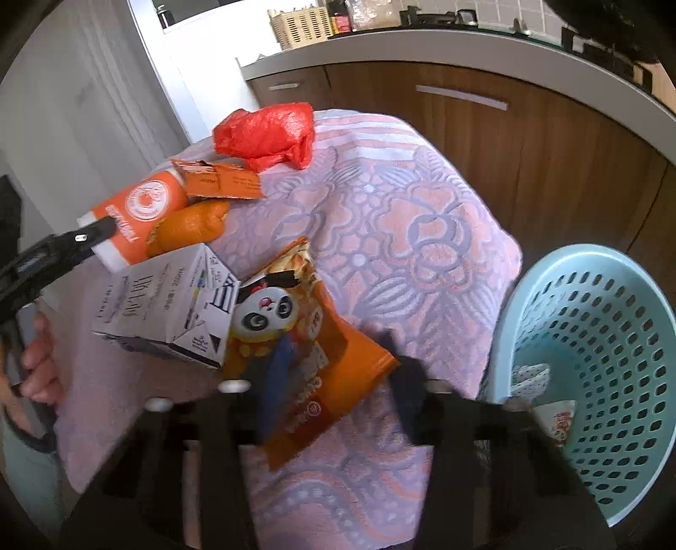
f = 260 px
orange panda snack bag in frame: Yes
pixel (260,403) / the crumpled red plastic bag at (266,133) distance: 9 inches
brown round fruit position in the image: Not found
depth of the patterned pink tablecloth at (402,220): 7 inches
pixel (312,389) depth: 4 inches
